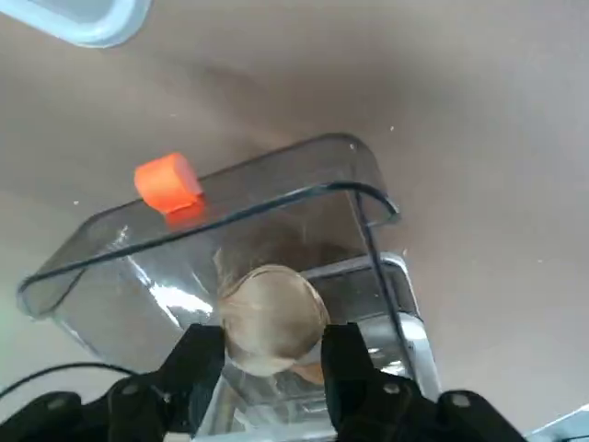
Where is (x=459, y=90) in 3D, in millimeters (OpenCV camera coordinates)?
(76, -63, 165)

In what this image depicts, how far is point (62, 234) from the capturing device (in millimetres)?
227

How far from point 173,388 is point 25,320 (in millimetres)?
263

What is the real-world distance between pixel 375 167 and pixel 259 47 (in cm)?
8.3

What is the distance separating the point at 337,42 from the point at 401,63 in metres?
0.03

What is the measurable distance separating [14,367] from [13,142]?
0.25 meters

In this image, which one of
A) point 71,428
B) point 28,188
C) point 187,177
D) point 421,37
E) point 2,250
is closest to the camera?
point 71,428

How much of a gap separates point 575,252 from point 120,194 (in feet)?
0.92

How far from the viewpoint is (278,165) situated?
0.19 metres

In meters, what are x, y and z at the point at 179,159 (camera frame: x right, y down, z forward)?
(-0.037, -0.020, 0.112)

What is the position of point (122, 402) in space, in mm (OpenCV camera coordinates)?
(-44, 45, 89)

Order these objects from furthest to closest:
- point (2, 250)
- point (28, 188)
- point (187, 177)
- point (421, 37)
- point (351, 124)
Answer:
point (2, 250) → point (28, 188) → point (351, 124) → point (421, 37) → point (187, 177)

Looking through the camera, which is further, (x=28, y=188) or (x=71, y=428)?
(x=28, y=188)

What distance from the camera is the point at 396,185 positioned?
0.20 meters

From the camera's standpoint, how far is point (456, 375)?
304 mm

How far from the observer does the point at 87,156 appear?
0.635ft

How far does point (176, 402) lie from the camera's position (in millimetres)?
96

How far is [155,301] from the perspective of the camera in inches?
10.32

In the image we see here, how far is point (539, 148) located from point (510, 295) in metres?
0.11

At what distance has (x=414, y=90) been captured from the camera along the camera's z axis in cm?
16.6

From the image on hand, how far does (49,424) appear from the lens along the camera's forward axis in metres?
0.08
